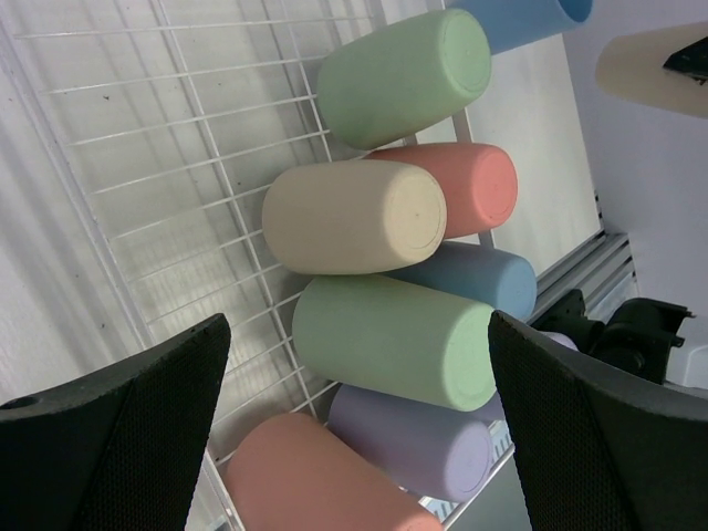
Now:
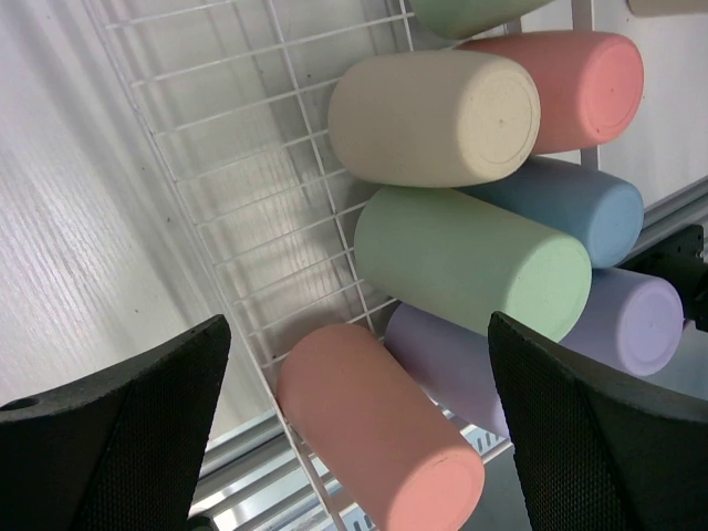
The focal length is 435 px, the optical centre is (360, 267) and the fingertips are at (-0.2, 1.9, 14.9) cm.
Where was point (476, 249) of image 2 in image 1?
[409, 323]
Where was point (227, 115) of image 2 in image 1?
[164, 222]
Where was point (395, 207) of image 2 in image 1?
[328, 294]
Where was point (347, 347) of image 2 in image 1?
[295, 436]
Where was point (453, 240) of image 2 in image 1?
[387, 318]
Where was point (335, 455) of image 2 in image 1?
out of view
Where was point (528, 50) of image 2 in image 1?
[426, 157]
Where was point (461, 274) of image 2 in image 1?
[399, 348]
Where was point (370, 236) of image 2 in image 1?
[307, 323]
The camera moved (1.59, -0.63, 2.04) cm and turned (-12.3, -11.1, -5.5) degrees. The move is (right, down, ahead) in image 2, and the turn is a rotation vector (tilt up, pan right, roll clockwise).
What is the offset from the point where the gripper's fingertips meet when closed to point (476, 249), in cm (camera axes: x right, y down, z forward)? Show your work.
In image 1: (409, 323)
Lens distortion: small
With the camera's turn undone = (409, 323) rotated by (12.3, 11.1, 5.5) degrees = (496, 238)
Shift in x = 496 - 476 = 20 px
Pixels from centre = 496 - 360 = 136 px
Depth = (focal length * move right - pixels from centre * move ahead) / shift = (435 * 1.59 - 136 * 2.04) / 20 = (691.65 - 277.44) / 20 = 414.21 / 20 = 20.7 cm
Right of the camera = (x - centre x) * depth / focal length = (476 - 360) * 20.7 / 435 = 5.5 cm
Down from the camera = (y - centre y) * depth / focal length = (249 - 267) * 20.7 / 435 = -0.9 cm
From the fingertips = (right, down, depth) - fingertips = (5.5, -0.9, 20.7) - (-0.2, 1.9, 14.9) = (5.7, -2.8, 5.8) cm
Between the fingers? no
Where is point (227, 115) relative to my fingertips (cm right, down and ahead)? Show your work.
In image 1: (164, 222)
Lens distortion: small
With the camera's turn undone = (164, 222) rotated by (12.3, 11.1, 5.5) degrees = (261, 115)
Shift in x = 261 - 227 = 34 px
Pixels from centre = 261 - 360 = -99 px
Depth = (focal length * move right - pixels from centre * move ahead) / shift = (435 * 1.59 - (-99) * 2.04) / 34 = (691.65 - (-201.96)) / 34 = 893.61 / 34 = 26.3 cm
Right of the camera = (x - centre x) * depth / focal length = (227 - 360) * 26.3 / 435 = -8.0 cm
Down from the camera = (y - centre y) * depth / focal length = (115 - 267) * 26.3 / 435 = -9.2 cm
From the fingertips = (right, down, depth) - fingertips = (-8.0, -9.2, 26.3) - (-0.2, 1.9, 14.9) = (-7.8, -11.1, 11.4) cm
Between the fingers? no
